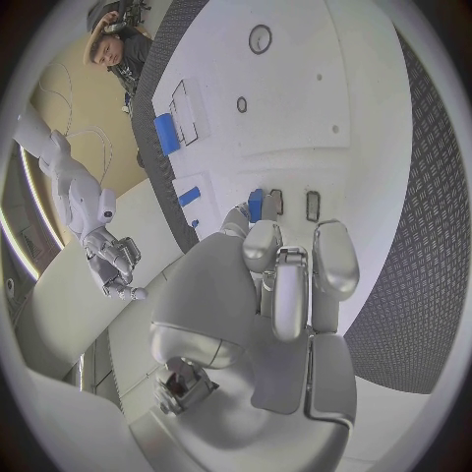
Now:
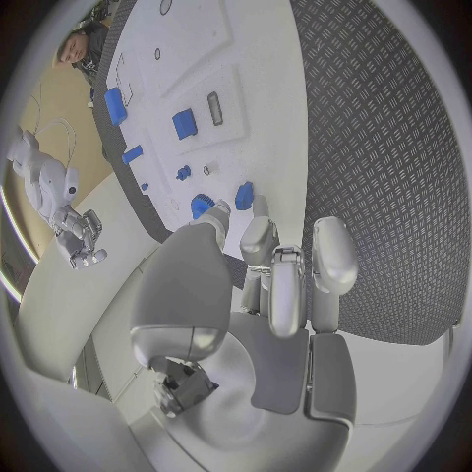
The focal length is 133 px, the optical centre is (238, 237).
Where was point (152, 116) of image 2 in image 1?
[220, 166]
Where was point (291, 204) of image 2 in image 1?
[354, 296]
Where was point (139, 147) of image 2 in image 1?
[195, 188]
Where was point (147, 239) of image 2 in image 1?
[174, 247]
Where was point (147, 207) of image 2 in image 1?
[186, 232]
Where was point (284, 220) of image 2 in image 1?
[344, 304]
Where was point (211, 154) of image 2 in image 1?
[291, 236]
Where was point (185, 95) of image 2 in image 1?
[276, 172]
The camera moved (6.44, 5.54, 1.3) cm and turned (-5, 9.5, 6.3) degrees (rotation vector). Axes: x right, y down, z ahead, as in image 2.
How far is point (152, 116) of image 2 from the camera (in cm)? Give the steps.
Same point in image 1: (220, 166)
Lens distortion: too large to triangulate
Depth ≈ 14.1 cm
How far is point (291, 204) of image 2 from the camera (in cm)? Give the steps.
Same point in image 1: (354, 296)
Lens distortion: too large to triangulate
Depth ≈ 12.3 cm
